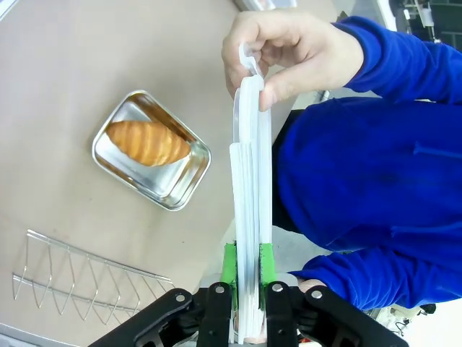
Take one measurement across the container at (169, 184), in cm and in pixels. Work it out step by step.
True size ≈ 12.8 cm
Edges: (128, 185), (178, 119)
Apparent size = sqrt((178 - 128)^2 + (185 - 119)^2) = 83 px
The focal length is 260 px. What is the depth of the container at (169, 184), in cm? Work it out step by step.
Depth = focal length * true size / apparent size = 260 * 12.8 / 83 = 40.1 cm
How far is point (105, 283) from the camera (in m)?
0.396
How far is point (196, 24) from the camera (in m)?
0.415
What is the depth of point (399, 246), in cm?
38.9
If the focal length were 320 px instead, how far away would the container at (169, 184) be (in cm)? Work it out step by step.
Depth = focal length * true size / apparent size = 320 * 12.8 / 83 = 49.3 cm
